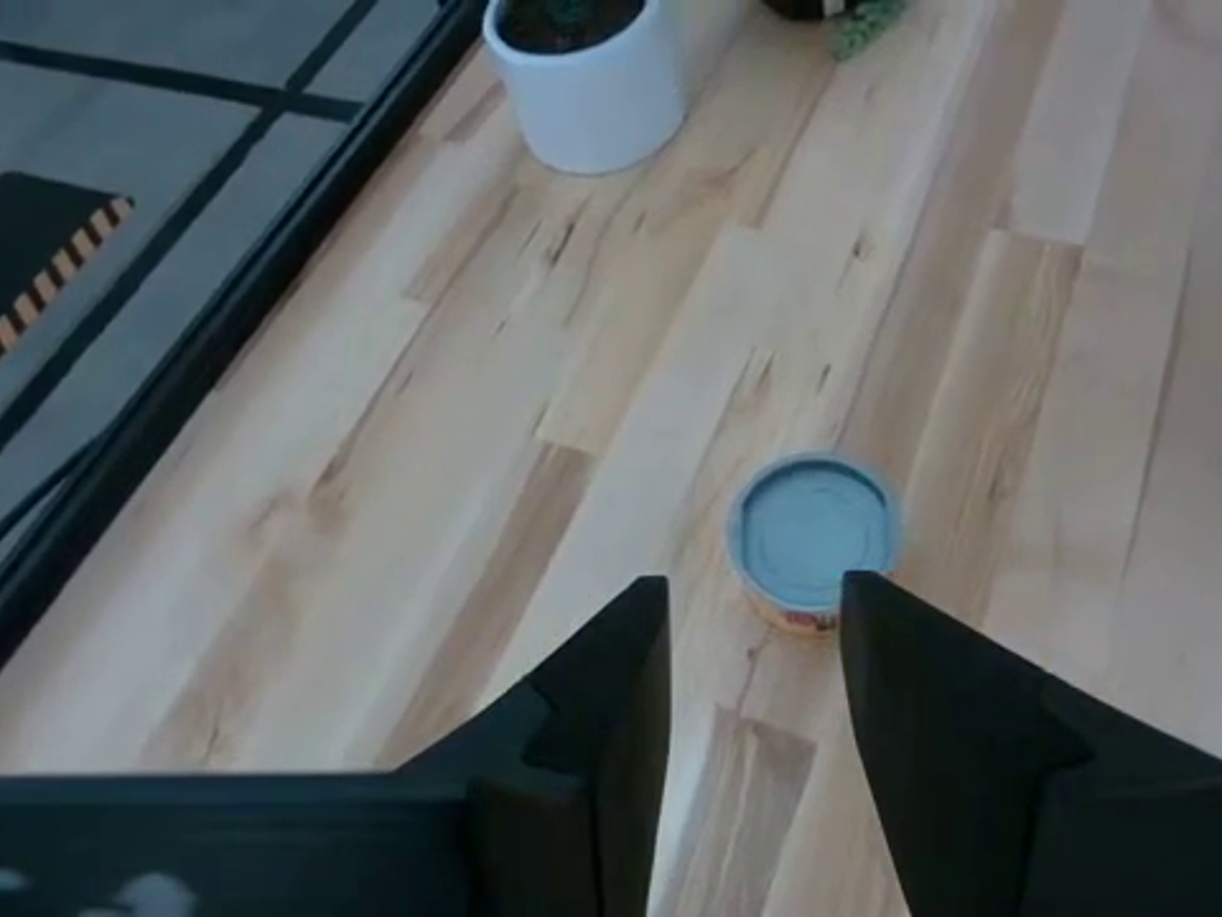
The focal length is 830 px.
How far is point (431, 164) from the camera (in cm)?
50.1
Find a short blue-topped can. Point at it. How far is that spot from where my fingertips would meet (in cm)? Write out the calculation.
Where the fingertips would meet: pixel (753, 611), depth ≈ 11.0 cm
Short blue-topped can: pixel (813, 526), depth ≈ 31.7 cm
Forward = object depth − fingertip depth = 31.7 − 11.0 = 20.7 cm
Right of the fingertips ≈ 4.2 cm
Down from the fingertips ≈ 0.4 cm
Distance = √(forward² + right² + down²) = √(20.7² + 4.2² + 0.4²) = 21.1 cm
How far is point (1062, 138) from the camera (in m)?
0.425
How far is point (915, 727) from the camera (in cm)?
8.0
